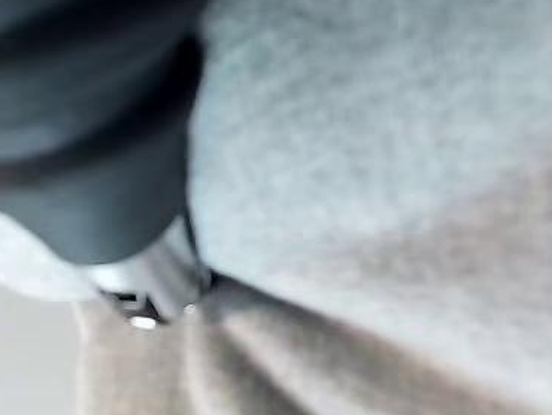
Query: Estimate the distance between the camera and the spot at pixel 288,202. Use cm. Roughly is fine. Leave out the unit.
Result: 8
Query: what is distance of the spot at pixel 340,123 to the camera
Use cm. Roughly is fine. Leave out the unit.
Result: 7
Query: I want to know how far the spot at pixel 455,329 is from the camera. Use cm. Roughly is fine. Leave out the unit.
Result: 8
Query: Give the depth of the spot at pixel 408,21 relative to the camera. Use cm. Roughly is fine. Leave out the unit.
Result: 7
